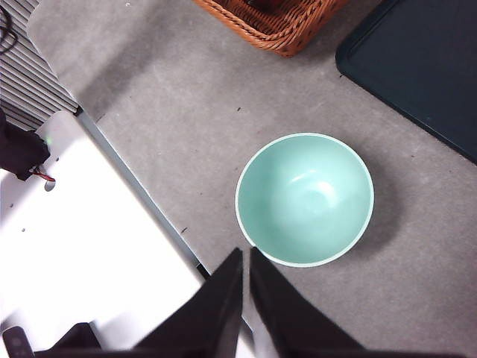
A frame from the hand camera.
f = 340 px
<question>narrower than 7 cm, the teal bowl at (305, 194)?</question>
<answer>no</answer>
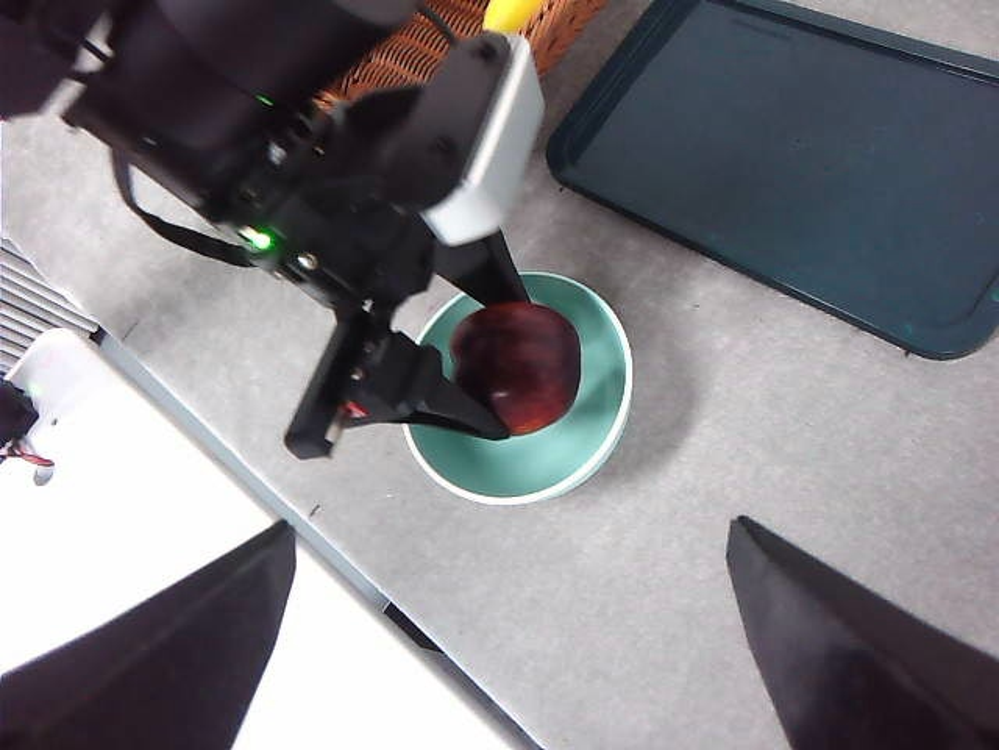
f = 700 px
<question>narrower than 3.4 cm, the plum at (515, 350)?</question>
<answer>no</answer>
